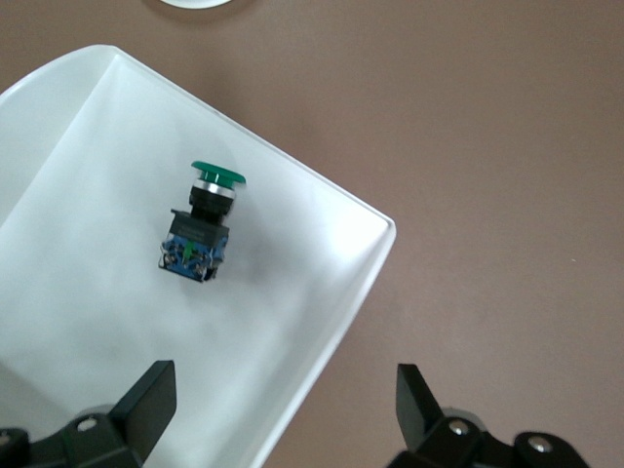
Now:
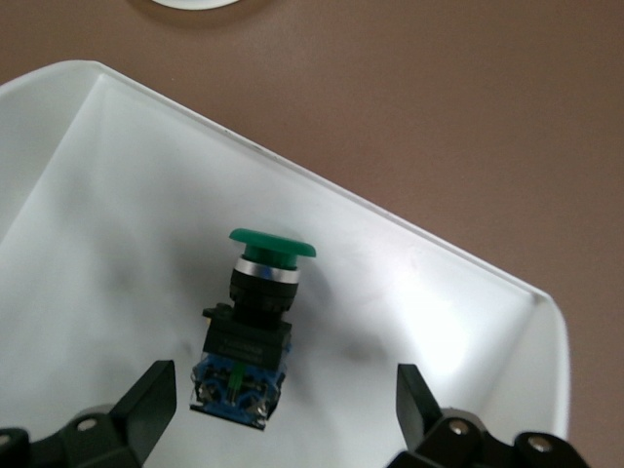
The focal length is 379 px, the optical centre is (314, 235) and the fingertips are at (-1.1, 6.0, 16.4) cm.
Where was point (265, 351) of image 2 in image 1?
[205, 235]
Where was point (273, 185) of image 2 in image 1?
[226, 139]
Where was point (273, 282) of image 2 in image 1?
[216, 194]
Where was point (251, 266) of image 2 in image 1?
[203, 183]
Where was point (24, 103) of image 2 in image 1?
[61, 75]
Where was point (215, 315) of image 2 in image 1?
[178, 212]
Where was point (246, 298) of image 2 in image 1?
[197, 202]
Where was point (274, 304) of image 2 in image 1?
[215, 208]
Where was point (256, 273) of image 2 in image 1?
[206, 188]
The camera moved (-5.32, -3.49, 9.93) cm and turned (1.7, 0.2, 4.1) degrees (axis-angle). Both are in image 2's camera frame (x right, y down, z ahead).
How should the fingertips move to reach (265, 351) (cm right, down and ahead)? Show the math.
In image 1: (205, 235)
Lens distortion: small
Corrected for the turn = (205, 235) rotated by (-1.7, -0.2, -4.1) degrees = (204, 254)
Shift in y = 254 - 351 = -97 px
Pixels from centre = 254 - 235 = 19 px
Depth = (focal length * move down - pixels from centre * move ahead) / shift = (379 * (-3.49) - 19 * 9.93) / (-97) = (-1322.71 - 188.67) / (-97) = -1511.38 / (-97) = 15.6 cm
Right of the camera = (x - centre x) * depth / focal length = (265 - 314) * 15.6 / 379 = -2.0 cm
Down from the camera = (y - centre y) * depth / focal length = (351 - 235) * 15.6 / 379 = 4.8 cm
Offset = (right, down, depth) - fingertips = (-2.0, 4.8, 15.6) - (-1.1, 6.0, 16.4) = (-0.9, -1.2, -0.8) cm
Would closing now pinch that exact spot? maybe
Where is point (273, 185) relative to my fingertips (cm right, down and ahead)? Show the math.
In image 1: (226, 139)
Lens distortion: small
Corrected for the turn = (226, 139) rotated by (-1.7, -0.2, -4.1) degrees = (219, 157)
Shift in x = 219 - 273 = -54 px
Pixels from centre = 219 - 314 = -95 px
Depth = (focal length * move right - pixels from centre * move ahead) / shift = (379 * (-5.32) - (-95) * 9.93) / (-54) = (-2016.28 - (-943.35)) / (-54) = -1072.93 / (-54) = 19.9 cm
Right of the camera = (x - centre x) * depth / focal length = (273 - 314) * 19.9 / 379 = -2.2 cm
Down from the camera = (y - centre y) * depth / focal length = (185 - 235) * 19.9 / 379 = -2.6 cm
Offset = (right, down, depth) - fingertips = (-2.2, -2.6, 19.9) - (-1.1, 6.0, 16.4) = (-1.1, -8.6, 3.5) cm
Would closing now pinch that exact spot? no
